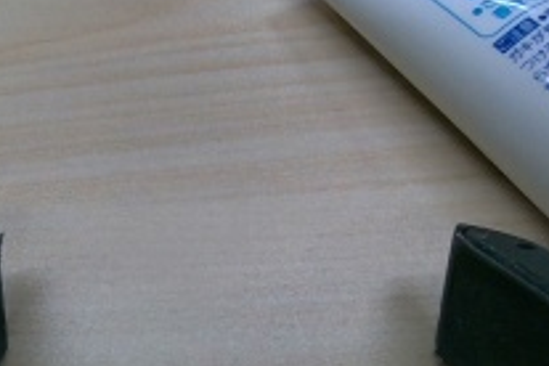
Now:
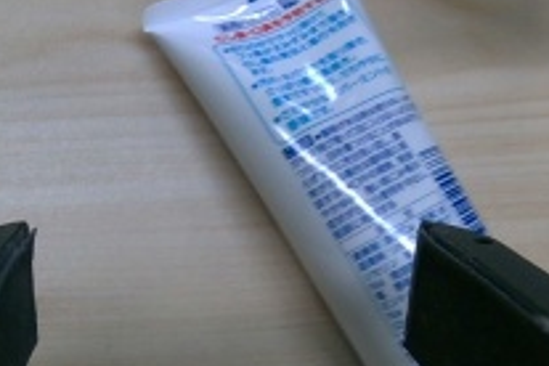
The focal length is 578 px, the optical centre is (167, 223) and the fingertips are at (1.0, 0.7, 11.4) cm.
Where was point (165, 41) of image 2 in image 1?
out of view
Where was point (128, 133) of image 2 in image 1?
[273, 83]
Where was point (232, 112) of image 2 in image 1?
[407, 22]
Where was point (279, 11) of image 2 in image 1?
out of view
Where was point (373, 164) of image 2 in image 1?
out of view
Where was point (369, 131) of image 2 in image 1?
out of view
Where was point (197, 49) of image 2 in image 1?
out of view
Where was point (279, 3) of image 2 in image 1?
out of view
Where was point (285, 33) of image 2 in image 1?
out of view
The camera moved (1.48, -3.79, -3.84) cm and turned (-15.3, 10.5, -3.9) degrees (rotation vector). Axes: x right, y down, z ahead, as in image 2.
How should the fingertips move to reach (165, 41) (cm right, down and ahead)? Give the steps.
In image 1: out of view, so can't triangulate
Depth: about 14.8 cm
Right of the camera = (x - centre x) * depth / focal length = (165 - 167) * 14.8 / 578 = -0.1 cm
Down from the camera = (y - centre y) * depth / focal length = (41 - 223) * 14.8 / 578 = -4.7 cm
From the fingertips = (right, down, depth) - fingertips = (-0.1, -4.7, 14.8) - (1.0, 0.7, 11.4) = (-1.1, -5.4, 3.4) cm
Between the fingers? no
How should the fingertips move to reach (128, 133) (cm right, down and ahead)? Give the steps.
In image 1: (273, 83)
Lens distortion: small
With the camera's turn undone = (273, 83) rotated by (15.3, -10.5, 3.9) degrees = (186, -87)
Shift in y = -87 - 133 = -220 px
Pixels from centre = -87 - 223 = -310 px
Depth = (focal length * move down - pixels from centre * move ahead) / shift = (578 * (-3.79) - (-310) * (-3.84)) / (-220) = (-2190.62 - 1190.4) / (-220) = -3381.02 / (-220) = 15.4 cm
Right of the camera = (x - centre x) * depth / focal length = (128 - 167) * 15.4 / 578 = -1.0 cm
Down from the camera = (y - centre y) * depth / focal length = (133 - 223) * 15.4 / 578 = -2.4 cm
From the fingertips = (right, down, depth) - fingertips = (-1.0, -2.4, 15.4) - (1.0, 0.7, 11.4) = (-2.0, -3.1, 4.0) cm
Between the fingers? no
